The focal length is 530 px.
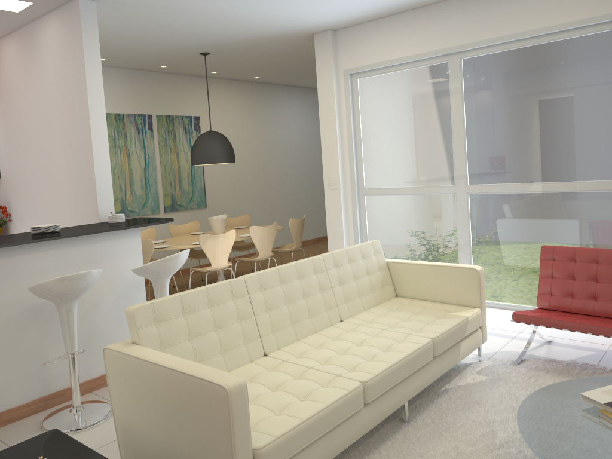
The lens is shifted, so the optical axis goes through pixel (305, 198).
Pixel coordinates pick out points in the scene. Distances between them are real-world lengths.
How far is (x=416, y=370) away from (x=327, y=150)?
366 centimetres

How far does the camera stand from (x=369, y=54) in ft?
19.9

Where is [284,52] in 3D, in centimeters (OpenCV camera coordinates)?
(-31, -204, 742)

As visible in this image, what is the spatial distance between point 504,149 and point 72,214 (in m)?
4.26

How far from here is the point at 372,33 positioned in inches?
238

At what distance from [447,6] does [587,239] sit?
8.76 ft

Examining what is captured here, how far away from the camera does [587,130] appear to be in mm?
4761

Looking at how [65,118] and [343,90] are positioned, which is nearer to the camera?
[65,118]

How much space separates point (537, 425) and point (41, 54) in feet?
17.0

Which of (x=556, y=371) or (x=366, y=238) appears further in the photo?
(x=366, y=238)

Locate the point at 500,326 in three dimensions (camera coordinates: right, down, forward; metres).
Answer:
(1.78, 1.18, 4.85)

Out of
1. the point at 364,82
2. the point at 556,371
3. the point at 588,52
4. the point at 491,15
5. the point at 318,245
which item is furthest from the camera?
the point at 318,245

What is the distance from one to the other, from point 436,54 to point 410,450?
13.2ft

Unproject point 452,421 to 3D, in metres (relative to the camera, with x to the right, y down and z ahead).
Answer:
(0.87, 1.33, 3.16)

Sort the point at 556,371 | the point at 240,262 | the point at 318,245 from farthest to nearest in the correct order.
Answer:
the point at 318,245 > the point at 240,262 > the point at 556,371

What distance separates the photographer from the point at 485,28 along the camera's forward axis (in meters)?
5.20

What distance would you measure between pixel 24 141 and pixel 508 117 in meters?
4.97

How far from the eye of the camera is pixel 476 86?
17.6 ft

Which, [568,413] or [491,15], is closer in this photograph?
[568,413]

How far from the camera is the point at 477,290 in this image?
13.0 feet

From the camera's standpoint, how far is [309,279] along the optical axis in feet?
12.2

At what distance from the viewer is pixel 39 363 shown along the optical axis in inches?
146

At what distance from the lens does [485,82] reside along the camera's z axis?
531 cm
